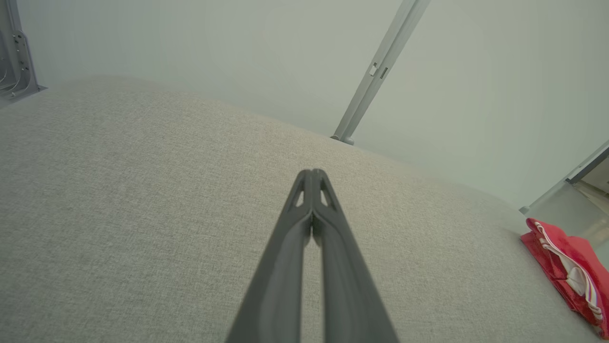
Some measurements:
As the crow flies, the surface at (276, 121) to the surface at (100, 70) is 24.3 inches.
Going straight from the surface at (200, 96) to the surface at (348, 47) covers 17.2 inches.
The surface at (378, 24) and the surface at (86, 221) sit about 28.4 inches from each other.
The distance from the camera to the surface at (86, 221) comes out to 7.5 inches.
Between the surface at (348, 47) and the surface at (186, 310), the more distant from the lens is the surface at (348, 47).
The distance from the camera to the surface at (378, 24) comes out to 24.5 inches.
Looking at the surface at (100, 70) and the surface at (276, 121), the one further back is the surface at (100, 70).
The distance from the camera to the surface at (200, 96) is 17.4 inches.
